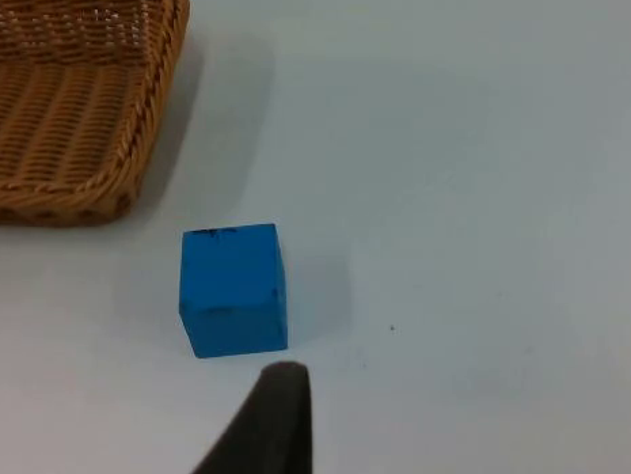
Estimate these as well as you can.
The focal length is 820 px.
(1) In which direction, right or left, would the basket at (44, 71) travel across the frame if it were taken away from the middle?
Solution: Left
(2) If each half of the frame held a separate inventory, which half's inventory, left or right, would be missing the basket at (44, 71)?
Solution: Right
